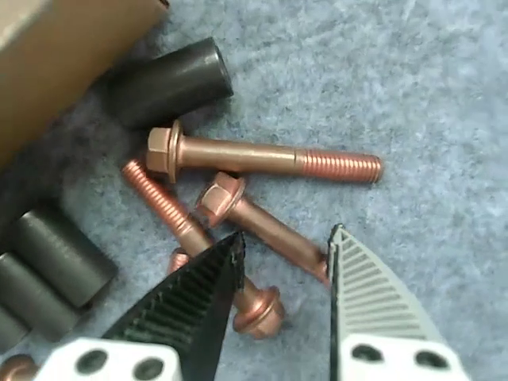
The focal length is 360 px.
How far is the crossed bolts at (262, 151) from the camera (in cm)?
11.4
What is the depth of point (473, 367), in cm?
14.0
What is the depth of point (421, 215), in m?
0.13
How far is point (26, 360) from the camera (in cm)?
13.8
